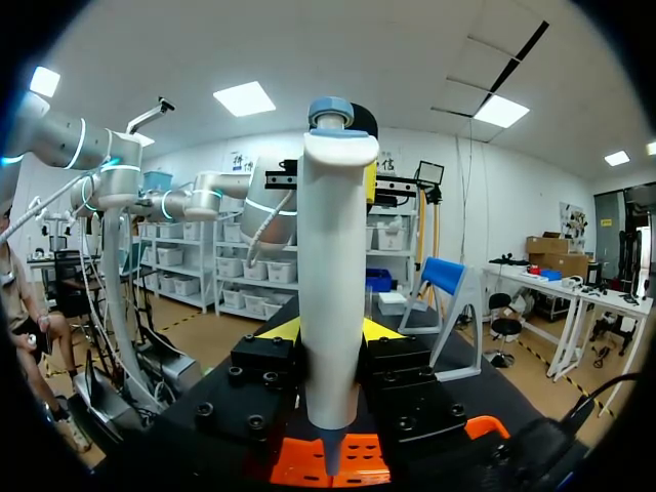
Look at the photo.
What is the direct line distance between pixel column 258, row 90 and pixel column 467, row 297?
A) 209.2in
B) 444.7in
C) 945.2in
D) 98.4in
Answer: D)
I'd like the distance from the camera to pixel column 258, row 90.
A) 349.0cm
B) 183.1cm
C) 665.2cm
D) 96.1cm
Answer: B)
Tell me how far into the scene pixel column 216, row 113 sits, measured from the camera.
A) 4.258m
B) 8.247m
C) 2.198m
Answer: C)
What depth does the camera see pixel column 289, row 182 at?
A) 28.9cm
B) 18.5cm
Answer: B)
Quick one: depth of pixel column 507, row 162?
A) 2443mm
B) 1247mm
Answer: A)
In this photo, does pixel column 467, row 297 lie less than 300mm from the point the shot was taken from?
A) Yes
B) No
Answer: B)
